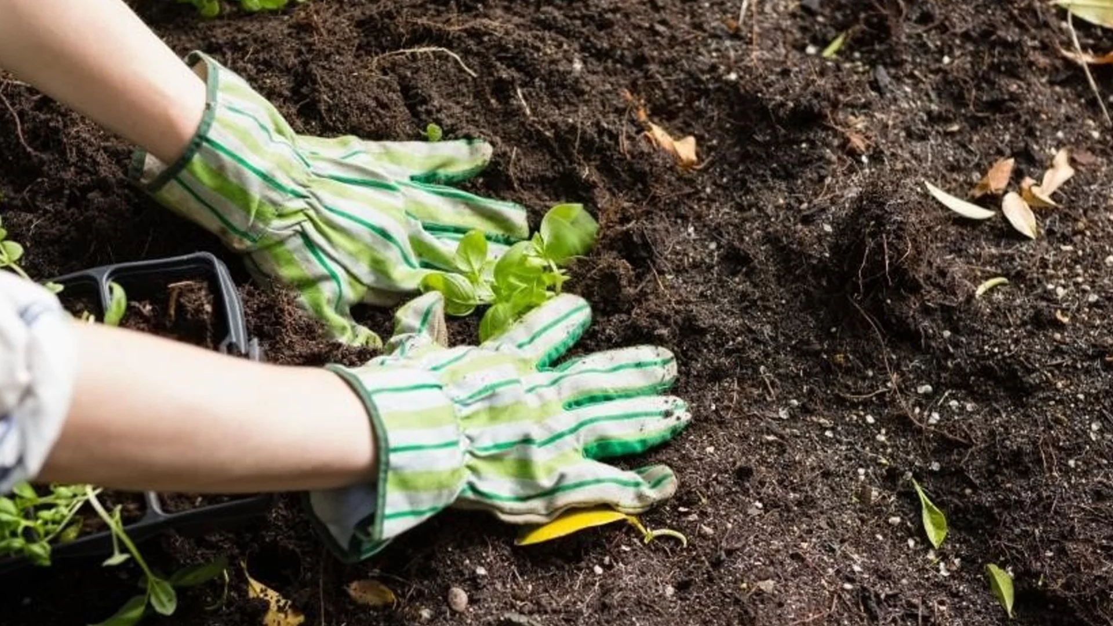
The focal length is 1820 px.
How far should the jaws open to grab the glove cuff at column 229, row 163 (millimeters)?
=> 115 millimeters.
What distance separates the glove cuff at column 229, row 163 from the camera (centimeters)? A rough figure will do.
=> 110 centimeters.
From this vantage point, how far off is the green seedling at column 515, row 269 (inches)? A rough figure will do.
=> 46 inches.
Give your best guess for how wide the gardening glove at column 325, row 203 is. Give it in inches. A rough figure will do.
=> 4 inches.
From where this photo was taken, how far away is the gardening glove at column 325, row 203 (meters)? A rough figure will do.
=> 1.14 meters.
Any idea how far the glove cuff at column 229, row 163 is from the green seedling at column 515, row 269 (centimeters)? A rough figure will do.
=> 19 centimeters.
